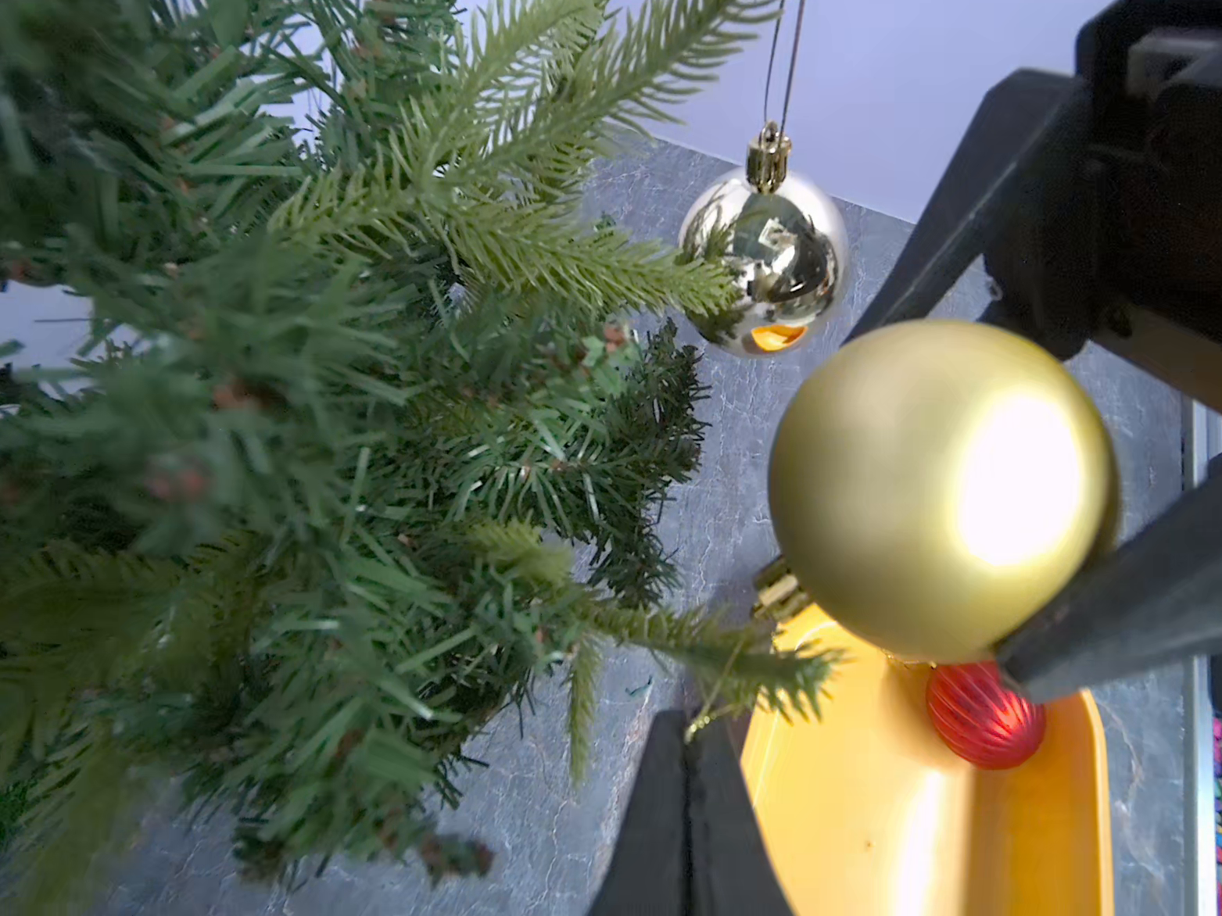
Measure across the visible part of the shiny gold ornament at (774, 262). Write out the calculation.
Real size ≈ 5.3 cm
Edges: (702, 194), (828, 313)
Size in the image = √((828 - 702)² + (313 - 194)²) = 173 px
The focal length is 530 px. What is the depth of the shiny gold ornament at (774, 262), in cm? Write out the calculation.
Depth = focal length × real size / size in the image = 530 × 5.3 / 173 = 16.2 cm
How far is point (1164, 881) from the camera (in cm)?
28.8
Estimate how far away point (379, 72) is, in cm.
12.1
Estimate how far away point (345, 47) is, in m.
0.121
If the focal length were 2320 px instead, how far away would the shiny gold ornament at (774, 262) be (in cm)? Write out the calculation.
Depth = focal length × real size / size in the image = 2320 × 5.3 / 173 = 71.1 cm
